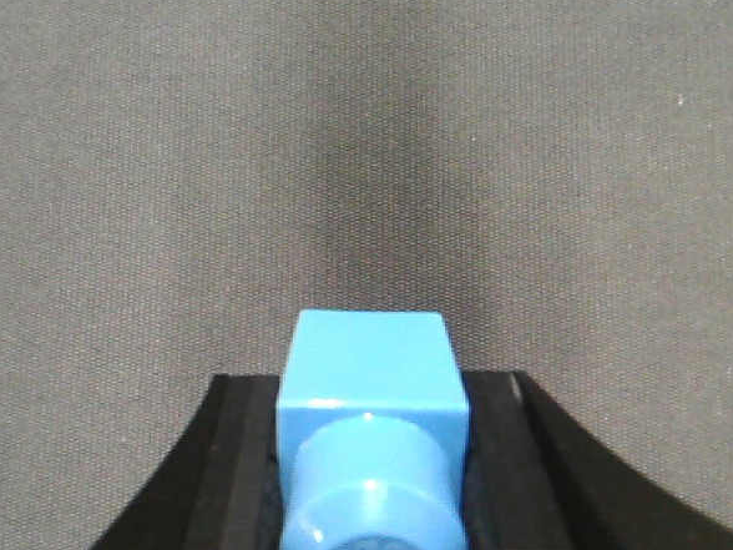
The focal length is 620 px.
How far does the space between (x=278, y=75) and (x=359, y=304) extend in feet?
0.339

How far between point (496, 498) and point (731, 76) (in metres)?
0.249

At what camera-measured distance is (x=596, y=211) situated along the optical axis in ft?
0.832

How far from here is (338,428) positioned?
0.275ft

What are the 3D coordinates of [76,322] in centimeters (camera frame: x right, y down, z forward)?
(-11.8, 1.9, 25.5)

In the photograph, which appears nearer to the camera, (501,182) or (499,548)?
(499,548)

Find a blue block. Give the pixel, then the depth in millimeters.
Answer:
(370, 359), 96 millimeters

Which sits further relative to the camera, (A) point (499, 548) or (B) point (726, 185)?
(B) point (726, 185)

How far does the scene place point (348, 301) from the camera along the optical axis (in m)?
0.253

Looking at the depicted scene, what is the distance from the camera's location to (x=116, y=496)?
0.817 feet

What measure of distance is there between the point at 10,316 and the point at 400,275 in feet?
0.525

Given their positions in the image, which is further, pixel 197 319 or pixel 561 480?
pixel 197 319

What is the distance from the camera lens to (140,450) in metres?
0.250

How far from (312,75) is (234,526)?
219 millimetres

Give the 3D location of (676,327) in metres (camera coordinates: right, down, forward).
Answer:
(0.123, 0.021, 0.250)

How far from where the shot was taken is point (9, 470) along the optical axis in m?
0.251

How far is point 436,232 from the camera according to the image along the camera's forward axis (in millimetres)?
255

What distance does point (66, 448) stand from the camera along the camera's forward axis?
0.251 metres
